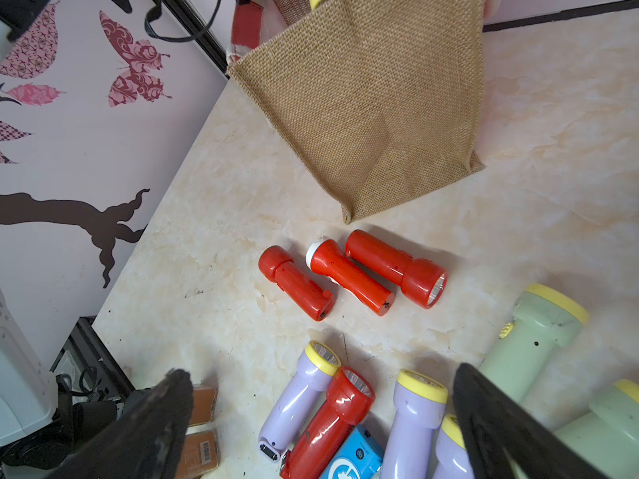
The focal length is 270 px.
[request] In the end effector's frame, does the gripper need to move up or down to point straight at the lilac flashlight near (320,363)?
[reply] down
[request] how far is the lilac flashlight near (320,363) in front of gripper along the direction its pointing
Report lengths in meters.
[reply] 0.141
